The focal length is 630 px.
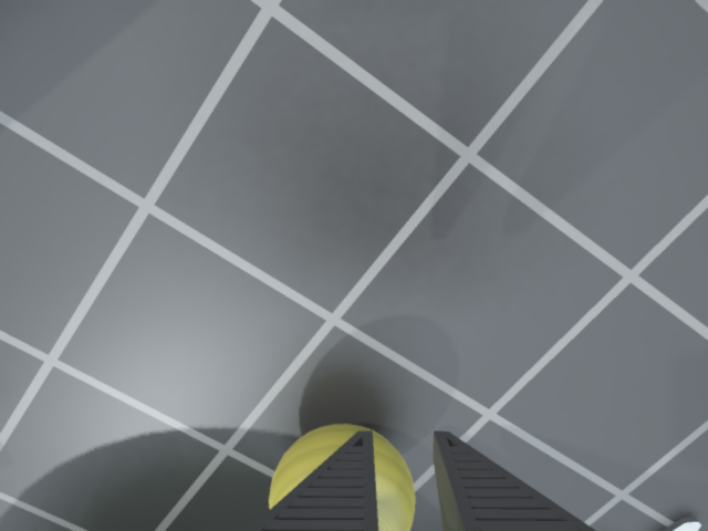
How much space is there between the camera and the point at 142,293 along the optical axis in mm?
167

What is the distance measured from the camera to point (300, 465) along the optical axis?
163 mm

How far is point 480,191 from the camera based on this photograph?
0.512 feet

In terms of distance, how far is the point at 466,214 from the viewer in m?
0.159

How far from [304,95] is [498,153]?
48mm

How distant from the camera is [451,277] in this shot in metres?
0.166

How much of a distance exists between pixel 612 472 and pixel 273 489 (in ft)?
0.350

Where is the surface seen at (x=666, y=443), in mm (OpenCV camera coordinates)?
(95, 54, 193)

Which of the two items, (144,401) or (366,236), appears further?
(144,401)

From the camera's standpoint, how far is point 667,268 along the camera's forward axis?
0.546 feet

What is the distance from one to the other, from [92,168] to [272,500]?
9.5 cm

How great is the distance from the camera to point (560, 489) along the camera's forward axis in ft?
0.659

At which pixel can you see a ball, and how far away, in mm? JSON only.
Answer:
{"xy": [387, 472], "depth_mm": 162}

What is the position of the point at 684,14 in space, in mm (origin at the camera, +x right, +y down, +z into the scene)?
(72, -55, 139)

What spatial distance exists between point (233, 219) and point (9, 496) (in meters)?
0.121

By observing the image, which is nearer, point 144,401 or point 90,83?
point 90,83

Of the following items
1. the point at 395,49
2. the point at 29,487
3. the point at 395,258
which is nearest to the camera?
the point at 395,49

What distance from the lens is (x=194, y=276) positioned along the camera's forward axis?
165mm
